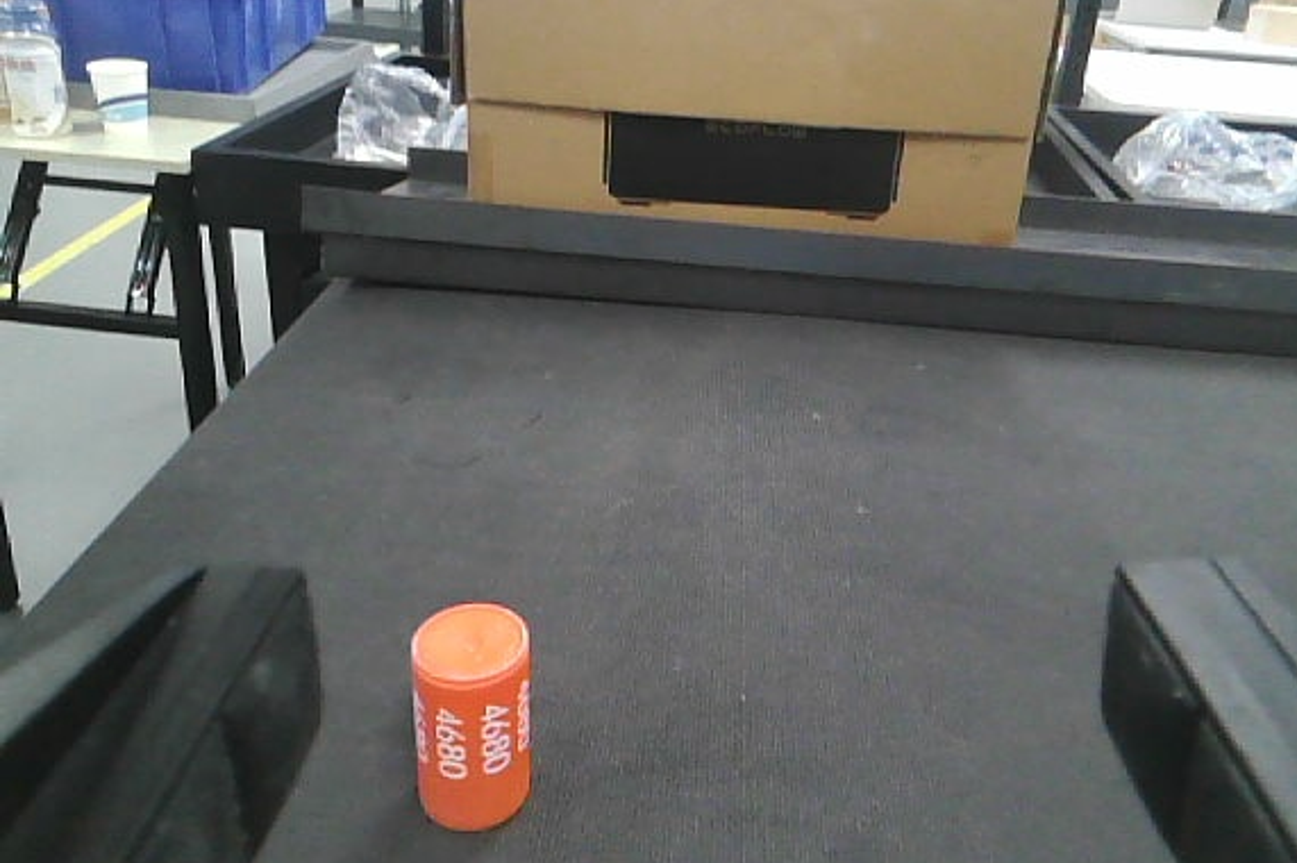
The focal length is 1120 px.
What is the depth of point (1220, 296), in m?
0.924
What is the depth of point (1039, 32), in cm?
87.5
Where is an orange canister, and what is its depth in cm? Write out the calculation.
Location: (471, 646)
Edge pixels: (469, 605), (477, 829)
Size in pixels = sqrt((477 - 469)^2 + (829 - 605)^2) = 224 px
Actual size: about 8.8 cm
Distance from the camera = focal length * actual size / size in pixels = 1120 * 8.8 / 224 = 44.0 cm
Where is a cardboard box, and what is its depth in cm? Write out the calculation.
Location: (698, 71)
Edge pixels: (465, 53), (1045, 96)
Size in pixels = sqrt((1045 - 465)^2 + (96 - 53)^2) = 582 px
Actual size: about 45.6 cm
Distance from the camera = focal length * actual size / size in pixels = 1120 * 45.6 / 582 = 87.8 cm
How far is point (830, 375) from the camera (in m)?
0.853
